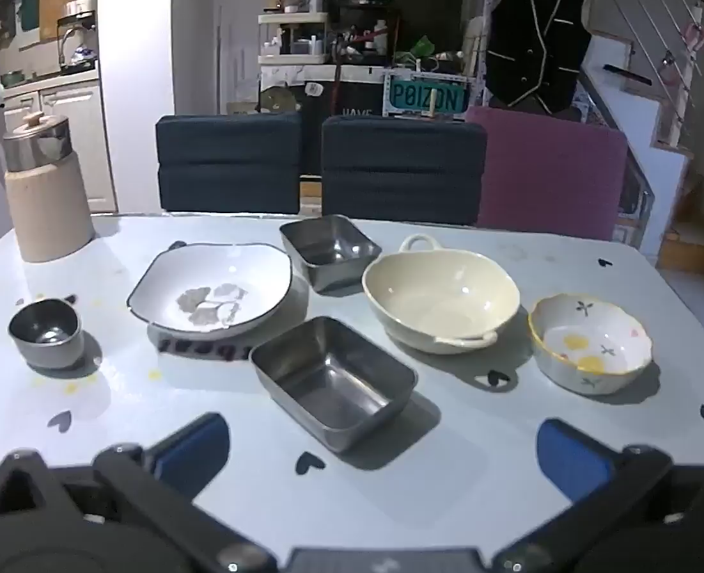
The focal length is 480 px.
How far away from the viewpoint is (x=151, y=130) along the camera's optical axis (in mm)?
2209

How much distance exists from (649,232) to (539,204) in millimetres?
812

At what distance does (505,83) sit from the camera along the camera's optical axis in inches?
76.89

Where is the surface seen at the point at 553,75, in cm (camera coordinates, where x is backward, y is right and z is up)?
(-188.5, 89.1, 97.2)

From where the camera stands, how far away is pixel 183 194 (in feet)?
3.912

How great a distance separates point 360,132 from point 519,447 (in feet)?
2.804

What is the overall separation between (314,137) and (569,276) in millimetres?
1857

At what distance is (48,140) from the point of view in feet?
1.967

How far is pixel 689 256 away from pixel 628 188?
622 millimetres

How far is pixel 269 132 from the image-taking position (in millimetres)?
1091

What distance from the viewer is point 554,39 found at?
179.8 cm

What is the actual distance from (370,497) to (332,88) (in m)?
2.134

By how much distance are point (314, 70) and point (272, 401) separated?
6.729ft

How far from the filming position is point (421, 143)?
108.1cm

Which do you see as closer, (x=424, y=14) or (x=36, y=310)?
(x=36, y=310)

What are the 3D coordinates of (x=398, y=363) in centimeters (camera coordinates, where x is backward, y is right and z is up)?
(-42.3, 4.1, -6.8)

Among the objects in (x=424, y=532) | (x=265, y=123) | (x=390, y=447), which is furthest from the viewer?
(x=265, y=123)

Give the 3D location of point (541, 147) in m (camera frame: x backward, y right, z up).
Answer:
(-1.941, 0.827, 0.624)

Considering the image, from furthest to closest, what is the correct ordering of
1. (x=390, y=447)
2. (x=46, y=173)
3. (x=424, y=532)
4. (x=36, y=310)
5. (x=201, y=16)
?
1. (x=201, y=16)
2. (x=46, y=173)
3. (x=36, y=310)
4. (x=390, y=447)
5. (x=424, y=532)

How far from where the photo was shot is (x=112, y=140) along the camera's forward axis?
2222 mm

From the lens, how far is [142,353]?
1.618ft

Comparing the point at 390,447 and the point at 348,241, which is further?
the point at 348,241

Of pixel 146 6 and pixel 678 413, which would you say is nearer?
pixel 678 413
